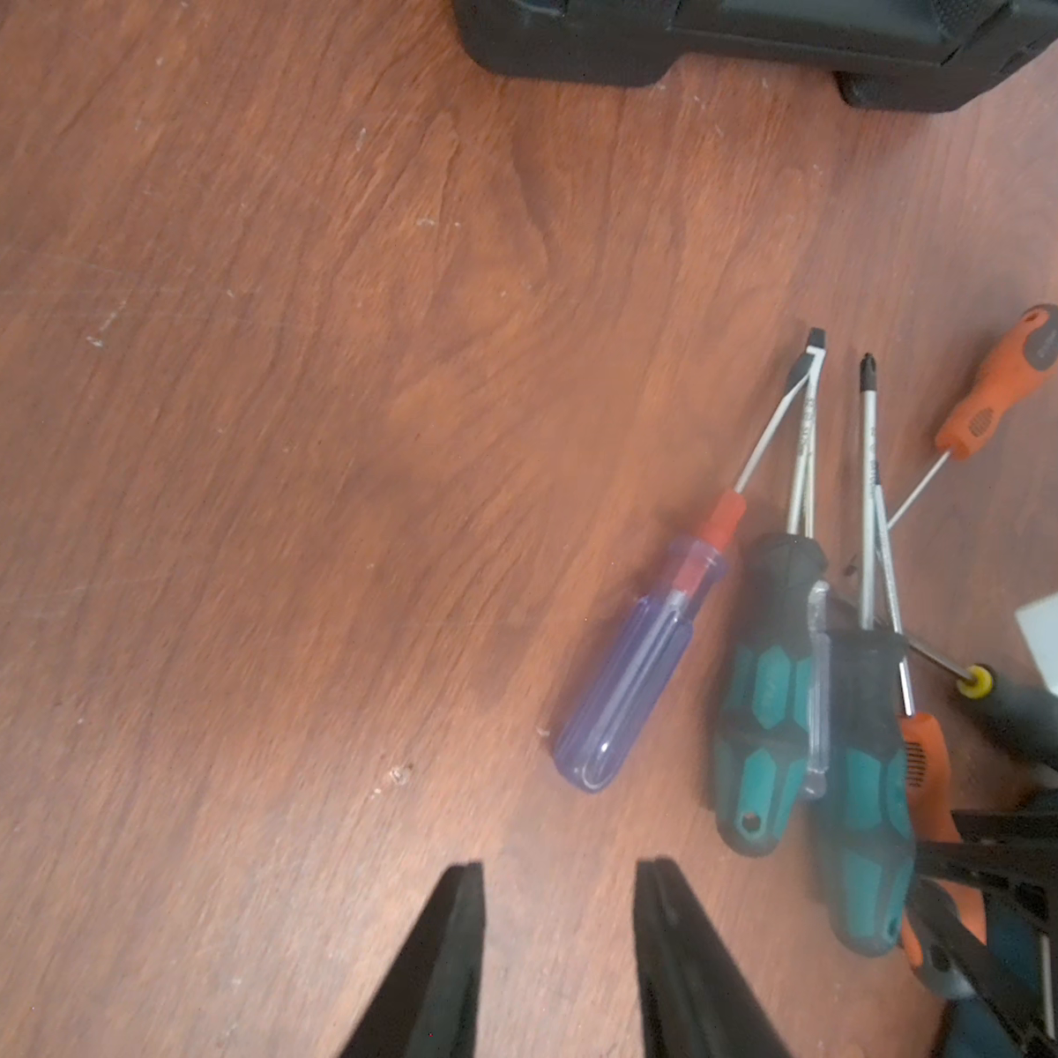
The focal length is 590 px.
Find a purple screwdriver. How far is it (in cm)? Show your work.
Pixel: (634, 669)
Edges: (572, 782), (824, 337)
Apparent span = √((824 − 572)² + (782 − 337)²) = 511 px
True span ≈ 17.9 cm
Depth = focal length × true span / apparent span = 590 × 17.9 / 511 = 20.7 cm
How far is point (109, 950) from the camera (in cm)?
14.6
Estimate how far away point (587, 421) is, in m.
0.201
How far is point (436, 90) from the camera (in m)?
0.182
